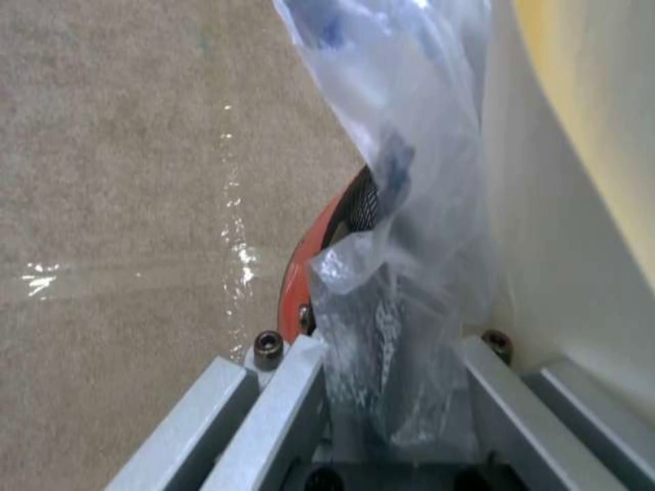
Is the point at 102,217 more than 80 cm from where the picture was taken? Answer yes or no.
no

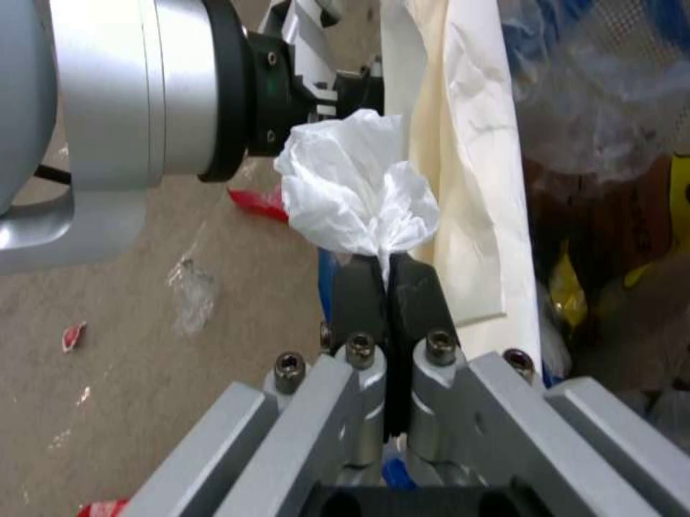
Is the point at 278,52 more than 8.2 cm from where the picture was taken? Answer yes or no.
yes

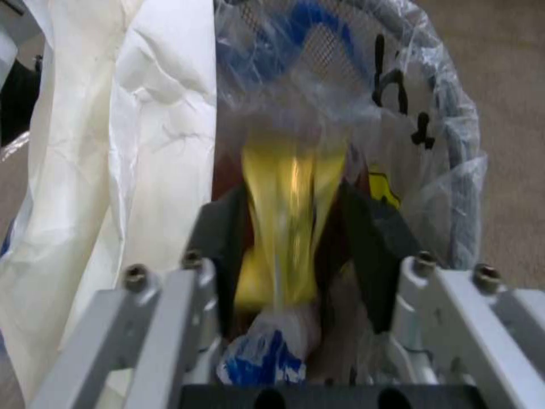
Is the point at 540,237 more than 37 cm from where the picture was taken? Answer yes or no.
yes

